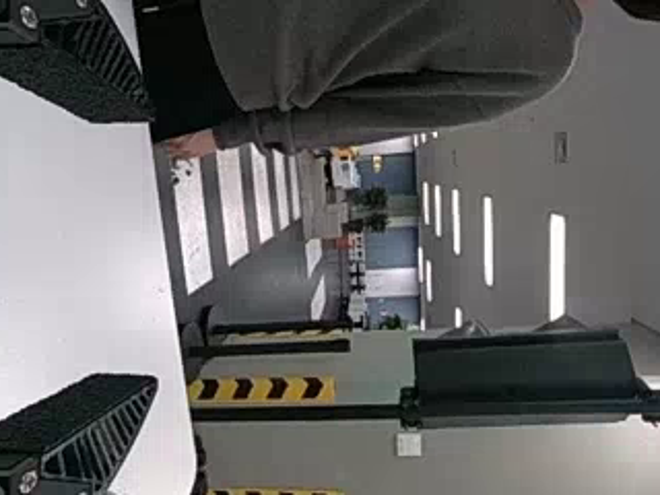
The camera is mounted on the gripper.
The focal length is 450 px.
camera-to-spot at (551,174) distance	13 ft
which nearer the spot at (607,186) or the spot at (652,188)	The spot at (652,188)
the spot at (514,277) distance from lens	17 ft
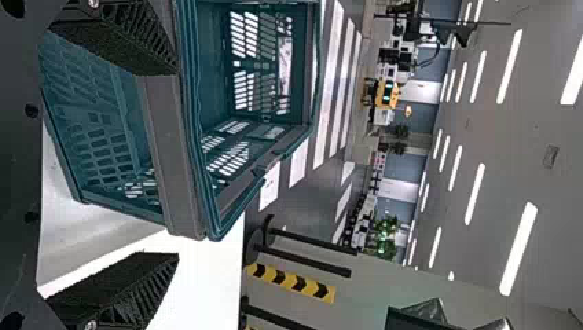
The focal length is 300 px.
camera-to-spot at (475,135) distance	22 ft
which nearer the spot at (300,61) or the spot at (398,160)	The spot at (300,61)
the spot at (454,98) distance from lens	32 ft
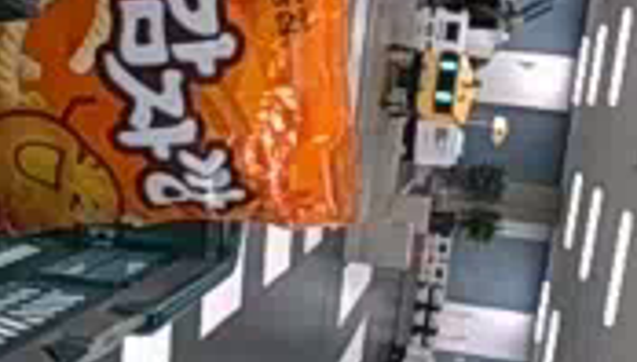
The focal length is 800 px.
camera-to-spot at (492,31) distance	31 ft
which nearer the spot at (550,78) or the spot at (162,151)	The spot at (162,151)
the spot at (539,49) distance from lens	38 ft
